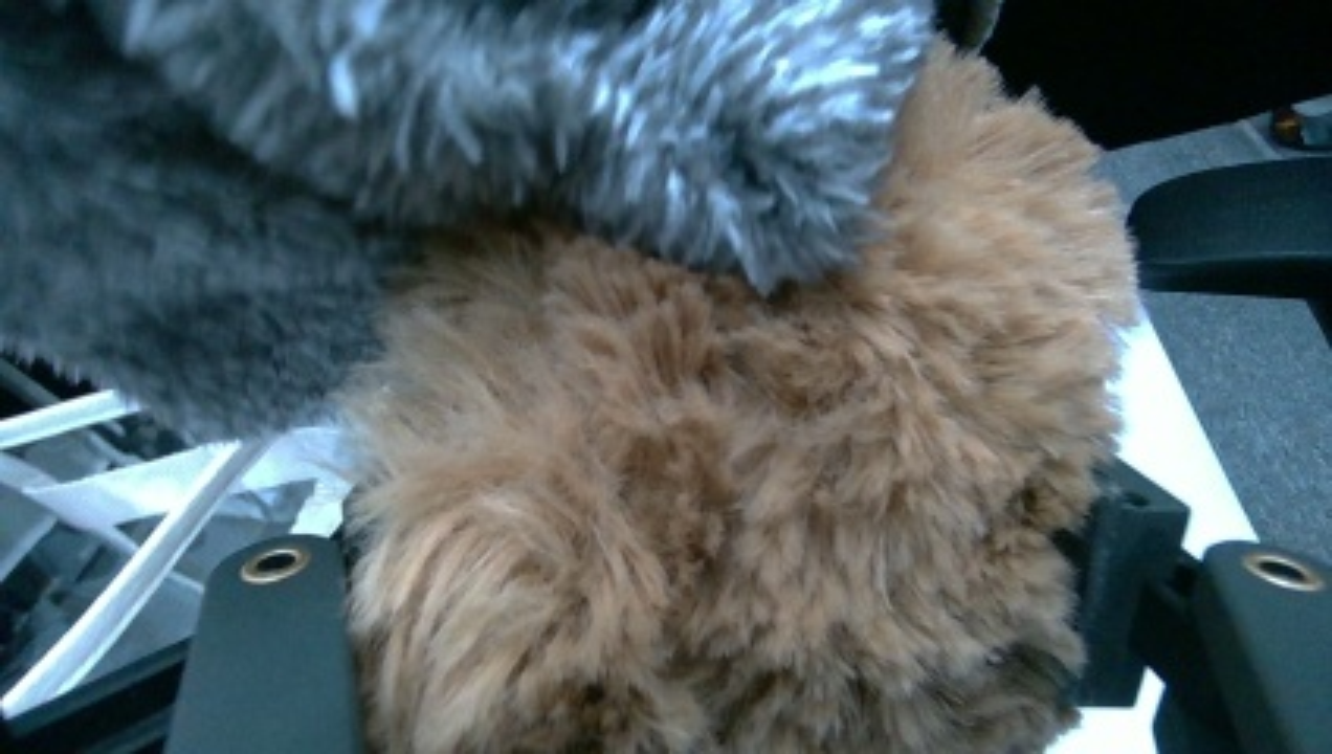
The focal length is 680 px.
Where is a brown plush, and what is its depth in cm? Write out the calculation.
Pixel: (724, 494)
Endpoints: (347, 397), (1107, 401)
Apparent size = √((1107 - 347)² + (401 - 397)²) = 760 px
Actual size ≈ 8.6 cm
Depth = focal length · actual size / apparent size = 680 · 8.6 / 760 = 7.7 cm
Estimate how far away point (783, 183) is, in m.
0.070
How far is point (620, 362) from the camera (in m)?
0.072
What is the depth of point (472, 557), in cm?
6.8
